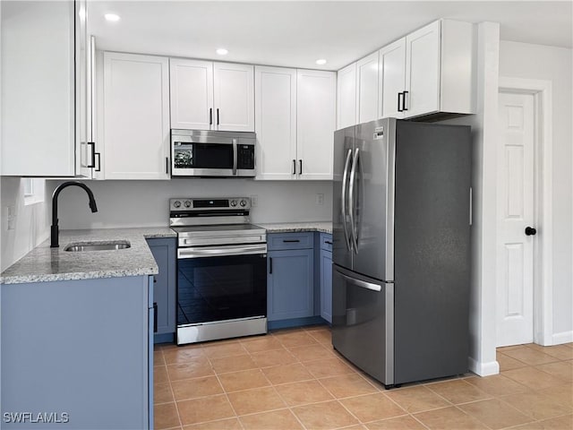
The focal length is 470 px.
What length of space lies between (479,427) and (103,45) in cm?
362

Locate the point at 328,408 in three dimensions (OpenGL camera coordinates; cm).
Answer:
(24, -110, -269)

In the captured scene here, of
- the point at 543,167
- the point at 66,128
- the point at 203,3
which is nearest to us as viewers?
the point at 66,128

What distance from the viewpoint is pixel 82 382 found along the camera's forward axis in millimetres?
1986

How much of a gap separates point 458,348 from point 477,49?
1.98 m

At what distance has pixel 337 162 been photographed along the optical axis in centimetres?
346

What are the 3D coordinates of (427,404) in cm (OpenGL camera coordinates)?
(82, -110, -274)

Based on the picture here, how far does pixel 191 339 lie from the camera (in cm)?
381

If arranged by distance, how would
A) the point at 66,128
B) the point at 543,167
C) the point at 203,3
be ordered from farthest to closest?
the point at 543,167, the point at 203,3, the point at 66,128

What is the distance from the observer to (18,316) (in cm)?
189

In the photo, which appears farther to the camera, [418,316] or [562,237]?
[562,237]

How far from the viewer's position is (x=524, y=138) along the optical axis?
12.2 ft

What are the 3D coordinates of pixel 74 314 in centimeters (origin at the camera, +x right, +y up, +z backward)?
(-88, -42, -197)

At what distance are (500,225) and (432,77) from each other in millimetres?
1342

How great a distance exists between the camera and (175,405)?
8.95 ft

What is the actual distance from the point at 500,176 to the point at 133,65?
306cm

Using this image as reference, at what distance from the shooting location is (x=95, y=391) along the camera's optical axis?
78.9 inches

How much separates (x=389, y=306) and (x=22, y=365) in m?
1.97

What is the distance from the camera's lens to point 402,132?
2.89 meters

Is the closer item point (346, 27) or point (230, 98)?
point (346, 27)

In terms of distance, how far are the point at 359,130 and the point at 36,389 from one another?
2.31 meters

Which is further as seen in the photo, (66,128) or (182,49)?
(182,49)

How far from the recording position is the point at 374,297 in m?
3.00
